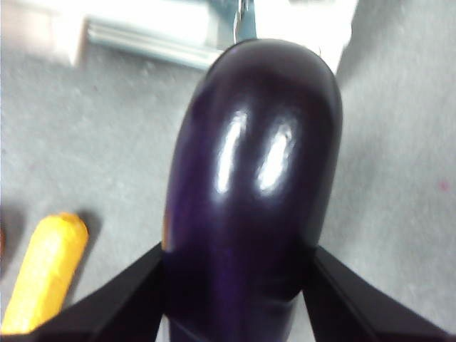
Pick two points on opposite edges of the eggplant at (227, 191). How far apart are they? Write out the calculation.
Actual span ≈ 4.6 cm
Edges: (168, 180), (325, 209)
Apparent span = sqrt((325 - 168)^2 + (209 - 180)^2) = 160 px
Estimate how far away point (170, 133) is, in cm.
34.7
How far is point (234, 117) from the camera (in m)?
0.081
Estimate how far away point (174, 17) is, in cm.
30.5
